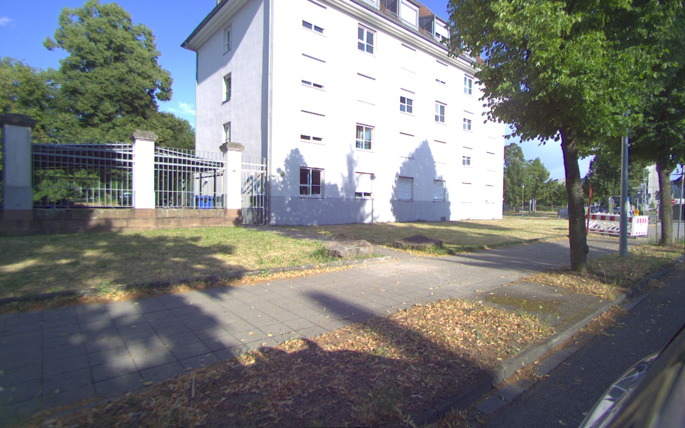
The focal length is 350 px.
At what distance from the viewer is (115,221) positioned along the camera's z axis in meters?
12.4

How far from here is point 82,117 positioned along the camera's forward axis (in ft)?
86.2

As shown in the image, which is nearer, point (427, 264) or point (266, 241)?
point (427, 264)

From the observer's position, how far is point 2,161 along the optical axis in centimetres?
1076

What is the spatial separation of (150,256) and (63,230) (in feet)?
20.0

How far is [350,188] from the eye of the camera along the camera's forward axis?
19.7 metres

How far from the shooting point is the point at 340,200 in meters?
19.2

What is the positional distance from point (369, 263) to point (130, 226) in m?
9.53

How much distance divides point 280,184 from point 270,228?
9.26 feet

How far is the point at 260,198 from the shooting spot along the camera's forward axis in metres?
17.0

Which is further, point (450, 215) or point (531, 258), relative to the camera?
point (450, 215)

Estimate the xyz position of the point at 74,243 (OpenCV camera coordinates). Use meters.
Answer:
(-6.90, 0.85, 9.29)

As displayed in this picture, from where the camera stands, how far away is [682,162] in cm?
1384

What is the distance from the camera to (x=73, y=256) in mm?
7141

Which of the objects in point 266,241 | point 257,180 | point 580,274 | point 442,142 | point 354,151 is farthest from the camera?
point 442,142

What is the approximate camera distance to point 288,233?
13196 mm

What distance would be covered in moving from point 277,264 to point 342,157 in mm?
12499

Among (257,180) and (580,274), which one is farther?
(257,180)

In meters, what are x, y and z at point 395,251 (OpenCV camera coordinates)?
(1.62, 1.13, 9.92)

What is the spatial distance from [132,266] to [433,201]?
20.9m

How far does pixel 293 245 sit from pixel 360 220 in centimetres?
1069

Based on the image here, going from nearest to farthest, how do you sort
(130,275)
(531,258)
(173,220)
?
(130,275) < (531,258) < (173,220)

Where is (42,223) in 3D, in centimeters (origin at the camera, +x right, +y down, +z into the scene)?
(-933, 41, 1118)
